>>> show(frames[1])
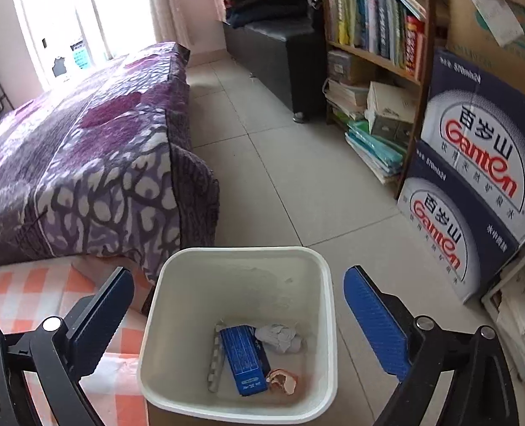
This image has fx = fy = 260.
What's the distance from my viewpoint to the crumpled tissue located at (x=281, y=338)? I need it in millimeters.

approx. 453 mm

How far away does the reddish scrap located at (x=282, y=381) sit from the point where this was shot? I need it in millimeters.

approx. 359 mm

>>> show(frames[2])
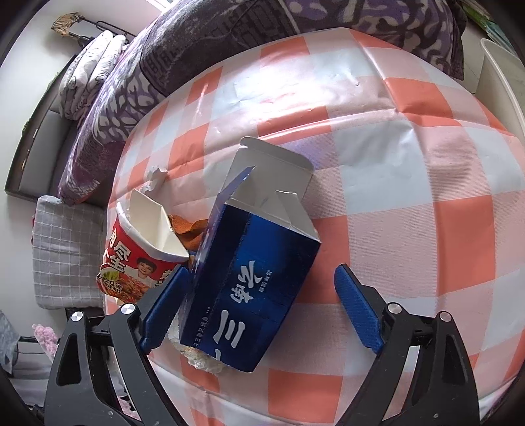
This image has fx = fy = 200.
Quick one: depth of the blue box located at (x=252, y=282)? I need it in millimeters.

approx. 104 mm

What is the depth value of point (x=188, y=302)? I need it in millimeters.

approx. 116 mm

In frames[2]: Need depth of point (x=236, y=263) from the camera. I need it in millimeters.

approx. 105 mm

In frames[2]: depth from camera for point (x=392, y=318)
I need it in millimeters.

approx. 62 mm

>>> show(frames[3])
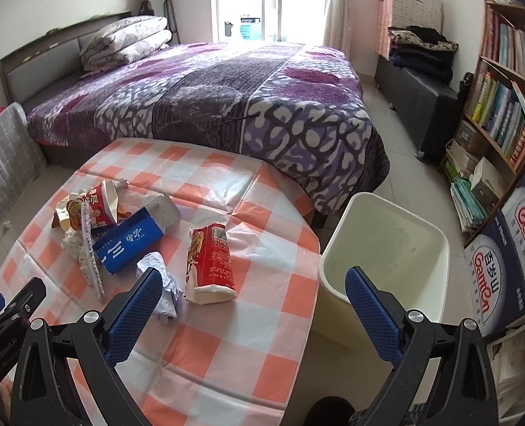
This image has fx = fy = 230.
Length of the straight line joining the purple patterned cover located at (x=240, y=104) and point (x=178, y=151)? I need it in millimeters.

approx. 175 mm

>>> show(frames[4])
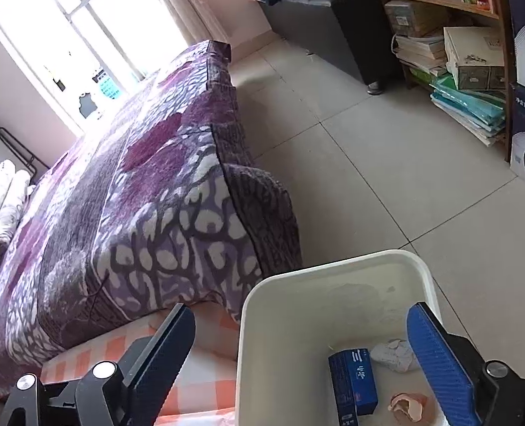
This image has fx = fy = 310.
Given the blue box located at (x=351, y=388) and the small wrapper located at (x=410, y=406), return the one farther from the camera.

the blue box

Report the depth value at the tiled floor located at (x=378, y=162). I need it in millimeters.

approx. 773 mm

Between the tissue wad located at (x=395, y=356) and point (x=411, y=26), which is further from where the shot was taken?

point (x=411, y=26)

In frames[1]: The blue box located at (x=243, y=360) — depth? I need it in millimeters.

approx. 433 mm

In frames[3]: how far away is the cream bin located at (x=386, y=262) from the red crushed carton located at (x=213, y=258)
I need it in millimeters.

approx. 404 mm

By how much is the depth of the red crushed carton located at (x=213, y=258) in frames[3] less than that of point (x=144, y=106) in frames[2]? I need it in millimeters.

64 mm

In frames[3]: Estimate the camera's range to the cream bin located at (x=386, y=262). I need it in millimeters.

approx. 455 mm

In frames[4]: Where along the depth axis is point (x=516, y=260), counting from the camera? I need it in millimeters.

approx. 430 mm

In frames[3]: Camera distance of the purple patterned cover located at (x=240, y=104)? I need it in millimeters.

approx. 457 mm

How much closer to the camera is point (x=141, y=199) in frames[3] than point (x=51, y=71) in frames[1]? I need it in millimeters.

1240 mm

